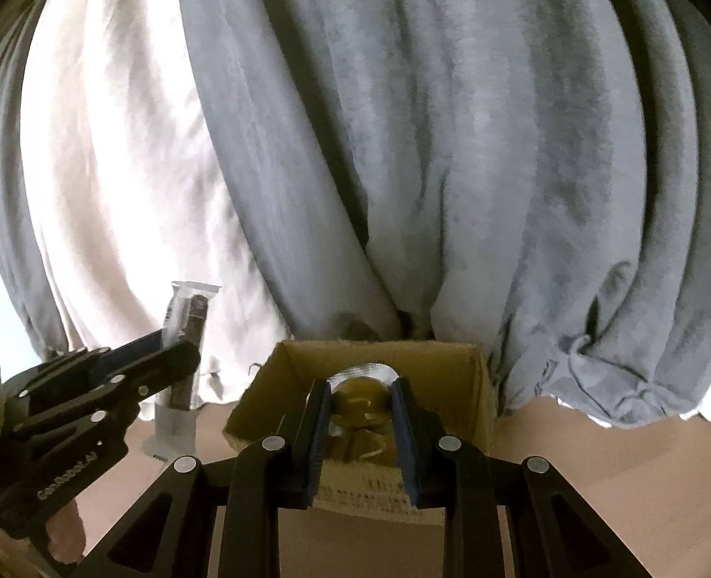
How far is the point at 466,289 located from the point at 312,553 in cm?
32.0

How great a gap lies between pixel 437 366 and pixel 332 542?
23.3 cm

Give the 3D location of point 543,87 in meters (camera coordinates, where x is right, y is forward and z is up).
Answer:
(0.167, 0.184, 0.185)

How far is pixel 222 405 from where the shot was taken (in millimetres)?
471

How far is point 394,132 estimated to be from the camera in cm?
22.4

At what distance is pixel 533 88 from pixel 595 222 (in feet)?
0.440

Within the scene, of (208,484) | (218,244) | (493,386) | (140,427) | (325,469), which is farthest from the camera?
(140,427)

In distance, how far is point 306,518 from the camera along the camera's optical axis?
269 millimetres

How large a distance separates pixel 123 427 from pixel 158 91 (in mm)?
372

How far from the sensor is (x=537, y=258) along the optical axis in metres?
0.295

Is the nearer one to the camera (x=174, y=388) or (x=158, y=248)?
(x=174, y=388)

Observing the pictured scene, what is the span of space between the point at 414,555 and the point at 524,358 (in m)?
0.241

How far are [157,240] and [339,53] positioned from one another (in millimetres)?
286

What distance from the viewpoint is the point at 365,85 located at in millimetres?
201

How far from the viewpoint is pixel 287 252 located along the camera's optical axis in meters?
0.337

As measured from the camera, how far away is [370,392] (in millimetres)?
111

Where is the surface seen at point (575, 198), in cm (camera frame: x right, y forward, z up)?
(21.2, 22.4, 9.2)

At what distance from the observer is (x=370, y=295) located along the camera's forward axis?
0.324m

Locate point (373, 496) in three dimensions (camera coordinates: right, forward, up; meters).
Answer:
(0.015, 0.211, -0.177)

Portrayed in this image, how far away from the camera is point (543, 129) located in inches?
8.53

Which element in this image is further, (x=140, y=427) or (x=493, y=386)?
(x=140, y=427)

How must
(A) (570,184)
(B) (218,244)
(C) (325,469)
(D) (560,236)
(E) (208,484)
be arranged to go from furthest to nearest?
(B) (218,244)
(D) (560,236)
(A) (570,184)
(C) (325,469)
(E) (208,484)

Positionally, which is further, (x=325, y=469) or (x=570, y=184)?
(x=570, y=184)
